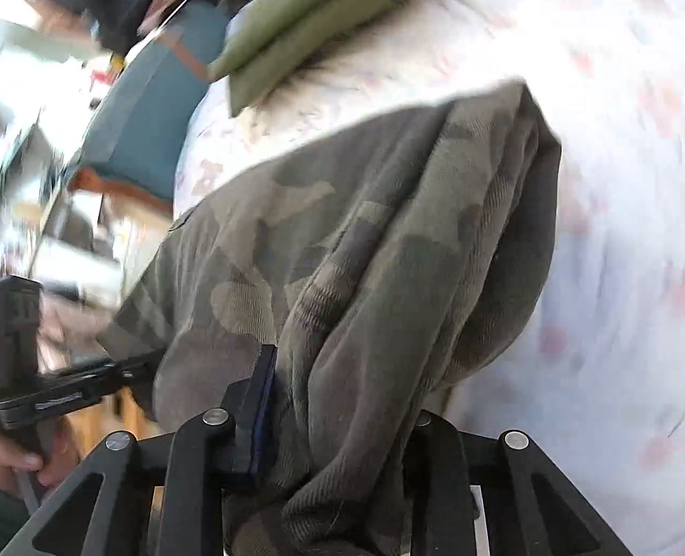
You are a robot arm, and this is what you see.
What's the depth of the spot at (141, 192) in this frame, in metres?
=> 0.407
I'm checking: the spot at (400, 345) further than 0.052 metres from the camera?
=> yes
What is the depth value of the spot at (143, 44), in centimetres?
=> 45.5
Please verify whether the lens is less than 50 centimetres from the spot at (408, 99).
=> yes
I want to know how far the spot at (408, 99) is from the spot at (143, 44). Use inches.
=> 24.3
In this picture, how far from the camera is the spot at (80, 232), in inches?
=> 74.5
